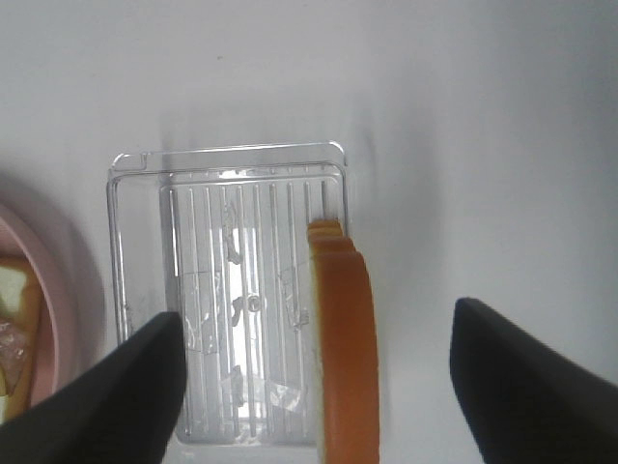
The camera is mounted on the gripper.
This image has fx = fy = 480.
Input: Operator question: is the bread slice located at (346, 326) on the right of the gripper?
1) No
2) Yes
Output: 2) Yes
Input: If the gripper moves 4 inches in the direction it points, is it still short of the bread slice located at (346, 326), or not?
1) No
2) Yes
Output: 1) No
